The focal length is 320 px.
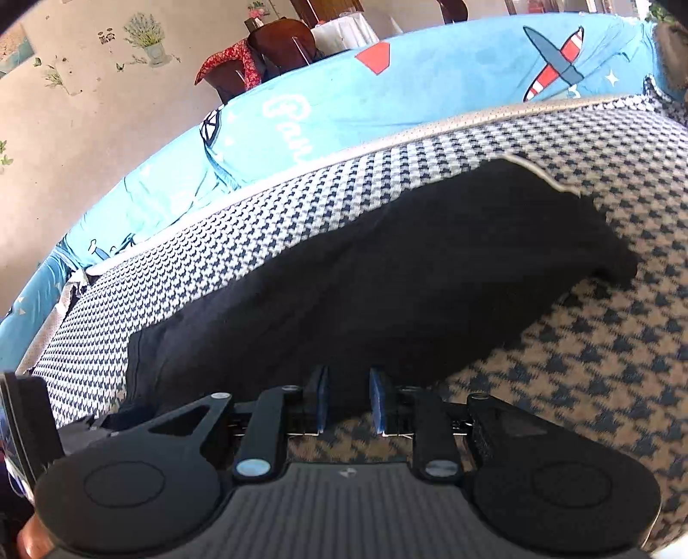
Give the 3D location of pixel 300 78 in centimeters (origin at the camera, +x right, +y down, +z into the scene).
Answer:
(-7.7, -36.8, 44.1)

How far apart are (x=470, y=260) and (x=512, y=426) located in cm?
16.7

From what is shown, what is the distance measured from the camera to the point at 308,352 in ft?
0.78

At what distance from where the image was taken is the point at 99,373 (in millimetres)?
387

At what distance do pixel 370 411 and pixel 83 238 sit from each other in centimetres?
97.2

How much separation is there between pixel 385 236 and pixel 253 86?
61.29 inches

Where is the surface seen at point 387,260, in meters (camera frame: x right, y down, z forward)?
(0.033, -0.030, 0.252)

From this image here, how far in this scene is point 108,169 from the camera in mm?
1173

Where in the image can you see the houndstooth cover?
[602, 353]

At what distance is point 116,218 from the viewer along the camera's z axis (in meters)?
0.64

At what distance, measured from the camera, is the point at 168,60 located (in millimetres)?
1326

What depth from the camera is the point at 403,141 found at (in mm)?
440

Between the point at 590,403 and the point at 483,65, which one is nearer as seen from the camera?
the point at 590,403

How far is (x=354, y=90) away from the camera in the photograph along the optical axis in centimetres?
43.6

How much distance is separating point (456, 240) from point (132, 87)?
1.94 meters

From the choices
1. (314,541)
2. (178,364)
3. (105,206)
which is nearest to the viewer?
(314,541)

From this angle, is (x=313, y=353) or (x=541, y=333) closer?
(x=541, y=333)

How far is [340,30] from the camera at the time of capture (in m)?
1.39
